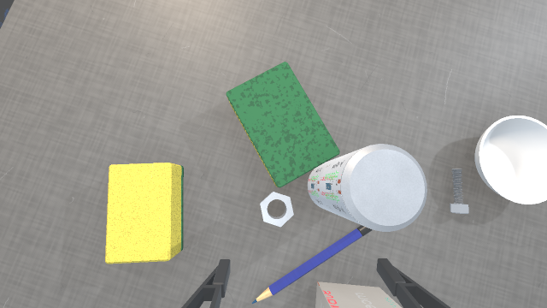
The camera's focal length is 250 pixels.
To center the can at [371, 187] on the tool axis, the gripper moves 4.0 cm to the right and 4.3 cm up.
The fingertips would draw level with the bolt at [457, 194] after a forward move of 12.6 cm.
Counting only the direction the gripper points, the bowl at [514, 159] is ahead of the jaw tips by 14.4 cm.
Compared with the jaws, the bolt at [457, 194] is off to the right.
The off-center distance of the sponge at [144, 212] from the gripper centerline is 13.6 cm to the left.
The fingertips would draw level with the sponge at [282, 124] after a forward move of 12.1 cm.
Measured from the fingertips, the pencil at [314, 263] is 12.8 cm away.
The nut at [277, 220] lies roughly 11.4 cm from the fingertips.
